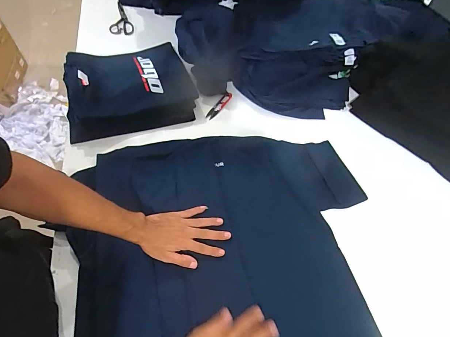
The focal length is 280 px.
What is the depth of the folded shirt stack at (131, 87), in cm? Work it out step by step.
Endpoints: (68, 100), (195, 86)
True size ≈ 37.8 cm
Size in pixels = √((195 - 68)² + (100 - 86)²) = 128 px
Distance = focal length · true size / size in pixels = 280 · 37.8 / 128 = 82.7 cm
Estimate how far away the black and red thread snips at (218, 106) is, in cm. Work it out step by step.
Endpoints: (231, 93), (207, 119)
True size ≈ 10.4 cm
Size in pixels = √((231 - 207)² + (119 - 93)²) = 35 px
Distance = focal length · true size / size in pixels = 280 · 10.4 / 35 = 83.2 cm
